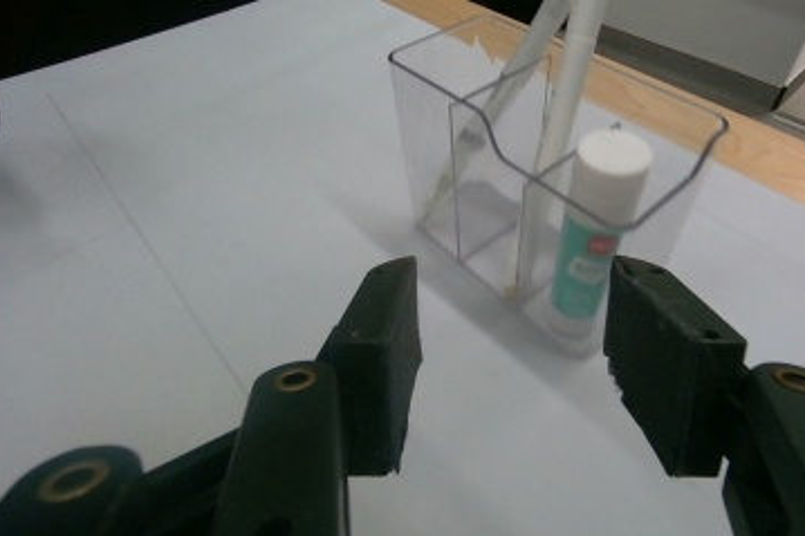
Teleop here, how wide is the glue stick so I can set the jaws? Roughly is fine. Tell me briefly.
It measures about 2 cm.
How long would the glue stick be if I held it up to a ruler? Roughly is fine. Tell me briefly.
About 9 cm.
